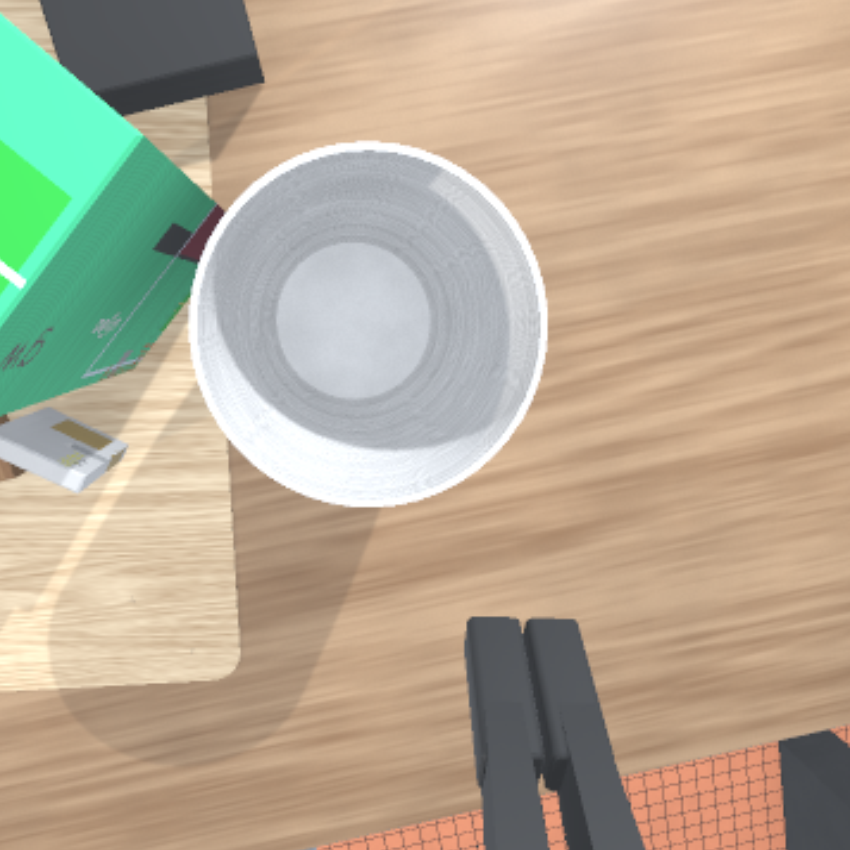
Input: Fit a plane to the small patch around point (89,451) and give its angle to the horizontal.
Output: 90°.
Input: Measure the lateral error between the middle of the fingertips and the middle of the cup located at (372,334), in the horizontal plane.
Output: 5.6 centimeters.
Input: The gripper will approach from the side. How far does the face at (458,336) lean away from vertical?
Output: 9°.
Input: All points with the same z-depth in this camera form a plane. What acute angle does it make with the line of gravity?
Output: 78°.
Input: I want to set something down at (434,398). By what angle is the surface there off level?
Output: 81°.
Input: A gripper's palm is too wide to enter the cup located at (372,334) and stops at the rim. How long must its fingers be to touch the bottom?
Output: 11.2 centimeters.
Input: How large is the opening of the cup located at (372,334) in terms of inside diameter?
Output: 8.5 centimeters.
